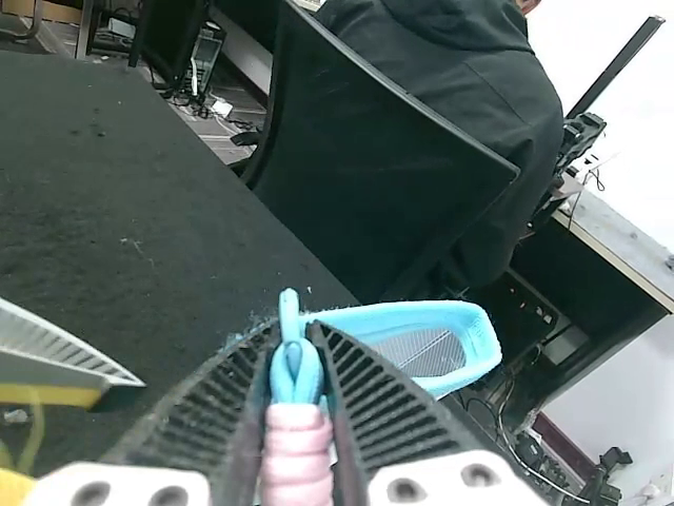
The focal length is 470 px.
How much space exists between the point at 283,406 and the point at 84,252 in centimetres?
34.4

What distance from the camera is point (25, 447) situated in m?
0.270

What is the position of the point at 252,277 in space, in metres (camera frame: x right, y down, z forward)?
(-0.089, 0.024, 0.457)

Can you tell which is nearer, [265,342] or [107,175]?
[265,342]

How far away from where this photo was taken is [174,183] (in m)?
0.508

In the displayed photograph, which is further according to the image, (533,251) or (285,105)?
(533,251)

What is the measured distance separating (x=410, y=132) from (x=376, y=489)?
2.015 ft

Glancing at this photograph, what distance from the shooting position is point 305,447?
0.359 ft

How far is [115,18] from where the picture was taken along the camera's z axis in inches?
83.42

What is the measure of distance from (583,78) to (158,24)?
156.9 cm

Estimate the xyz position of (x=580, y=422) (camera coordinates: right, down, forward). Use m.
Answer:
(0.776, 0.556, 1.570)

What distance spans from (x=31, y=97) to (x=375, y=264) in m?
0.514

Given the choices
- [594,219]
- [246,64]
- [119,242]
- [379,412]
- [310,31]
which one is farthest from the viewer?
[246,64]

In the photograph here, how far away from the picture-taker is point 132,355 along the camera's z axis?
34.5cm

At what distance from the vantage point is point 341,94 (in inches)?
26.91

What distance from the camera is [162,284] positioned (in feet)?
1.319

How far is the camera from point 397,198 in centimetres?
71.9
